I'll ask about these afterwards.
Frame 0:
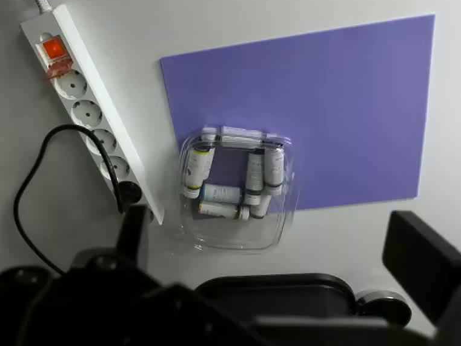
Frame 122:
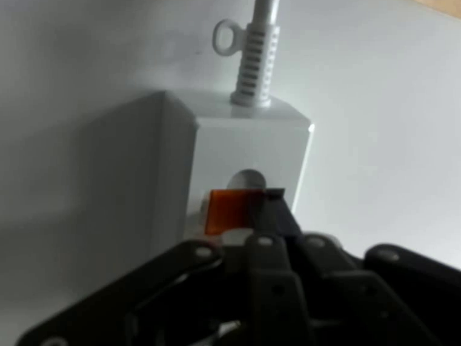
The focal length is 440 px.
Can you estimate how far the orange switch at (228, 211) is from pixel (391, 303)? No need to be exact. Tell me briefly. Best guess: 8 centimetres.
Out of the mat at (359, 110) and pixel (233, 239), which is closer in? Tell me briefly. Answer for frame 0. Closer: the mat at (359, 110)
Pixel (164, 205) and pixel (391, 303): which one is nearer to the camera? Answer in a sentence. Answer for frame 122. Pixel (391, 303) is closer.
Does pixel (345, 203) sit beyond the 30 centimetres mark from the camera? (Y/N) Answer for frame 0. Y
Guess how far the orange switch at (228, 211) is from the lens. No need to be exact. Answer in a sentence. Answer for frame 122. Its depth is about 17 centimetres.
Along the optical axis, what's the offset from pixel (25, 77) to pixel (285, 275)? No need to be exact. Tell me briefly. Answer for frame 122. Close to -6 centimetres.
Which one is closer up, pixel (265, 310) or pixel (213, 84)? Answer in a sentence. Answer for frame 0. That's pixel (213, 84).
